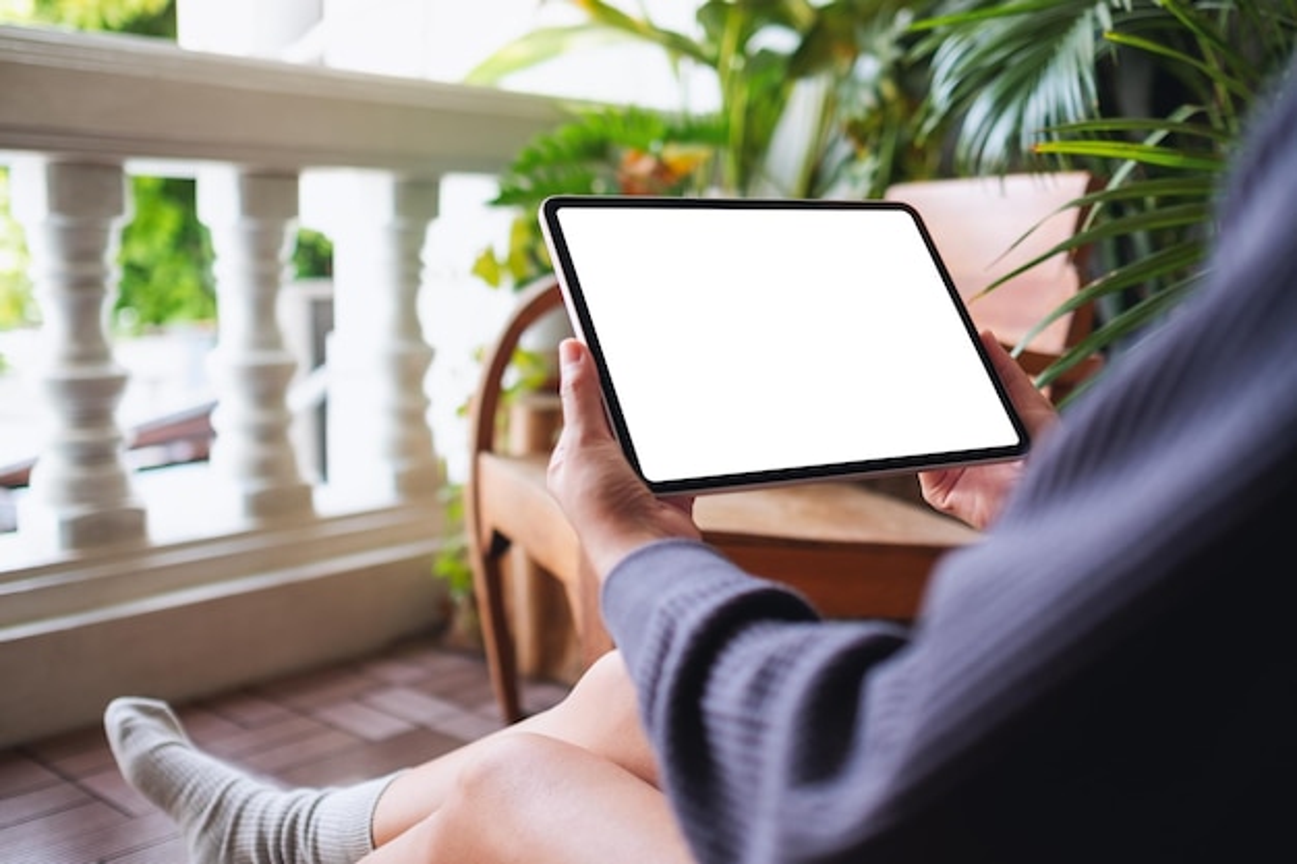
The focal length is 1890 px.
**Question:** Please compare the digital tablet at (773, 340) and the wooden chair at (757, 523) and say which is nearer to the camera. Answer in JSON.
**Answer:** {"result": "digital tablet"}

